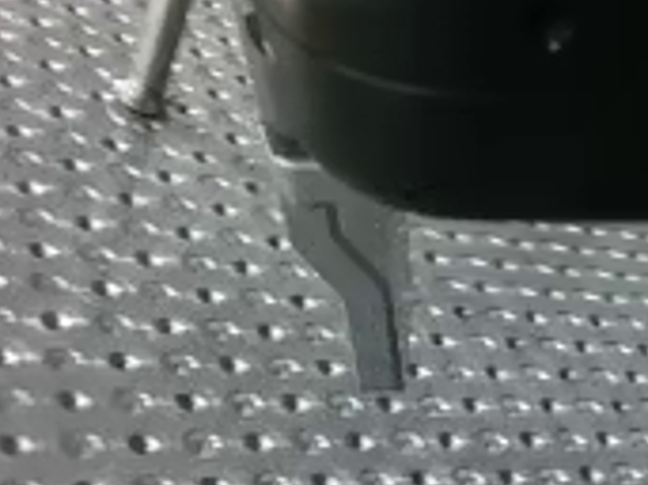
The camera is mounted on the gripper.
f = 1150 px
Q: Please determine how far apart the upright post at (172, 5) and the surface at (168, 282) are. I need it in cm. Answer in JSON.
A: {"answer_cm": 9.8}
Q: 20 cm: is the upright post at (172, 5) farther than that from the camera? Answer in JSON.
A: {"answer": true}
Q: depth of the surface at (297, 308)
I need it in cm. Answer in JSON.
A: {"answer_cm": 34.7}
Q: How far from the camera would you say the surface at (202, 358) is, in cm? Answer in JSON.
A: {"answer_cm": 31.5}
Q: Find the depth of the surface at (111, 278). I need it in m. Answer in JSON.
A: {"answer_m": 0.330}
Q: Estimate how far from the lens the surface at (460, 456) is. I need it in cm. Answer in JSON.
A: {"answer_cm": 31.6}
